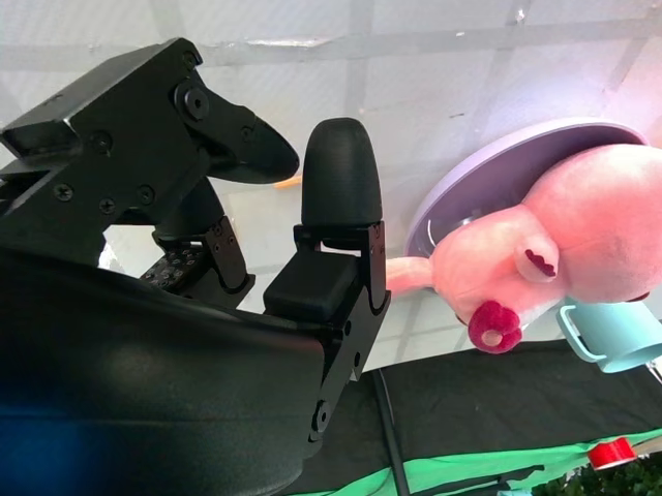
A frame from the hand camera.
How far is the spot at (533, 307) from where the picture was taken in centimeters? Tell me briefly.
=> Somewhere near 27.4 centimetres.
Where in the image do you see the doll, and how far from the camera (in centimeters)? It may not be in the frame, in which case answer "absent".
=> (579, 243), 25.1 centimetres
